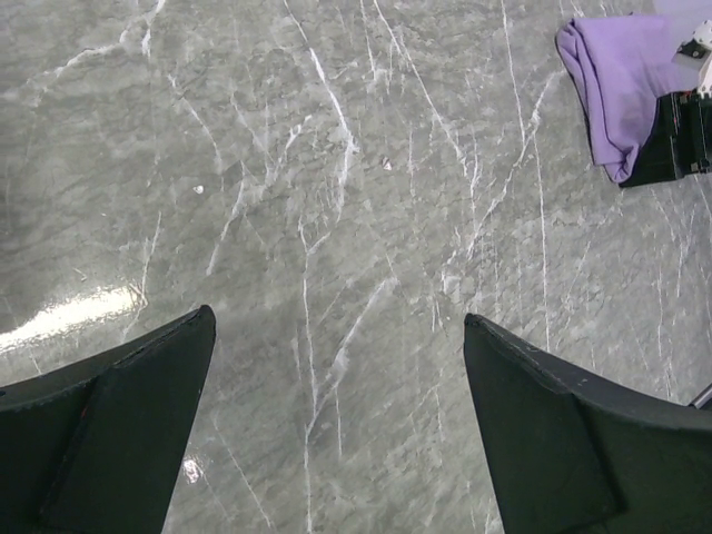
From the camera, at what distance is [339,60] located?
41.1 cm

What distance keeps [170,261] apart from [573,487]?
30.7 cm

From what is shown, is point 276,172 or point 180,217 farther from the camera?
point 276,172

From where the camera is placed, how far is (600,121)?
1.848 ft

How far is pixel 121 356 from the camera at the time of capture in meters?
0.099

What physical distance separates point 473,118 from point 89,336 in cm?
42.1

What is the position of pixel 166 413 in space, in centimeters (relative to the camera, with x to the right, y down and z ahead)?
(-4.9, 3.7, 11.3)

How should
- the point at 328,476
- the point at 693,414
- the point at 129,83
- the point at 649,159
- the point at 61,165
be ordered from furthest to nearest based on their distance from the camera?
1. the point at 649,159
2. the point at 328,476
3. the point at 129,83
4. the point at 61,165
5. the point at 693,414

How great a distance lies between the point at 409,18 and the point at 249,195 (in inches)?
10.66

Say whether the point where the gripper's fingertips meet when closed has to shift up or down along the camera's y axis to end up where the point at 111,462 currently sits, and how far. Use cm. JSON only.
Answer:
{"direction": "down", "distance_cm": 2.2}

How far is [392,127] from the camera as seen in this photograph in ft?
1.407

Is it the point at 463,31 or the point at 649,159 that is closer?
the point at 463,31

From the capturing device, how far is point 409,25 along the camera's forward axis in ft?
1.497

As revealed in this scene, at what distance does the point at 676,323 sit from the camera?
0.606 m

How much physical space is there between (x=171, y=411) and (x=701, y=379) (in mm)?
751

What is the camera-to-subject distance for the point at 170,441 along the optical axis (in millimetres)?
116

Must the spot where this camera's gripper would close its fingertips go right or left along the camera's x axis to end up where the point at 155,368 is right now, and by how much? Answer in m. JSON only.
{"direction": "left", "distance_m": 0.043}

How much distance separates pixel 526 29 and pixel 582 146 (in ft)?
0.537

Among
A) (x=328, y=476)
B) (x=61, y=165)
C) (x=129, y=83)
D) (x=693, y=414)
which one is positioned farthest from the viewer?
(x=328, y=476)

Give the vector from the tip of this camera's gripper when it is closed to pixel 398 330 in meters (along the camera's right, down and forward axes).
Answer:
(0.047, 0.039, 0.253)

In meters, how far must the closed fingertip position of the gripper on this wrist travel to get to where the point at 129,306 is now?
0.220

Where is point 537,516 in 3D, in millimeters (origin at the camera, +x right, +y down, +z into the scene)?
(38, 51, 89)

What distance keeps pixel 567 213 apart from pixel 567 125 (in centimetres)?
11.8

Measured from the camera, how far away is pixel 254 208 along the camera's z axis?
357mm

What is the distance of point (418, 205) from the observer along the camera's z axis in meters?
0.431

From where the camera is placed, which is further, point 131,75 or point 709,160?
point 709,160

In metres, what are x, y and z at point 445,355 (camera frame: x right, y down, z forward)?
(0.088, 0.083, 0.422)
